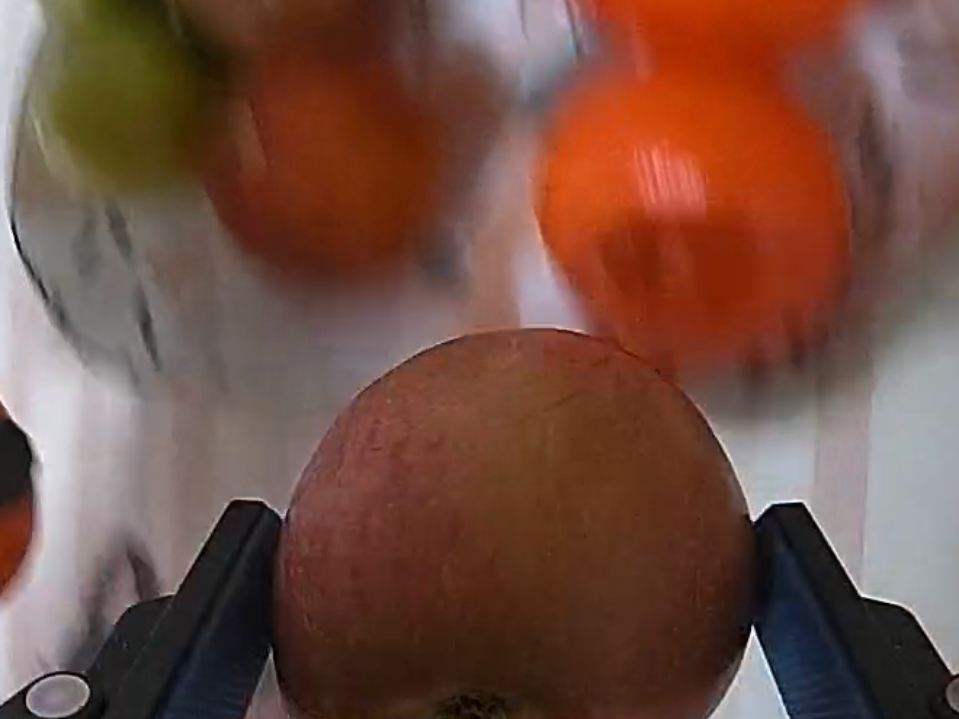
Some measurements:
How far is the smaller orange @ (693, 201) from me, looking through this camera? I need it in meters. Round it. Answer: 0.15
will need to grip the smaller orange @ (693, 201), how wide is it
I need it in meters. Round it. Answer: 0.06
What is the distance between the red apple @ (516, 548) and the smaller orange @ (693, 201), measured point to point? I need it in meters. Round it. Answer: 0.08
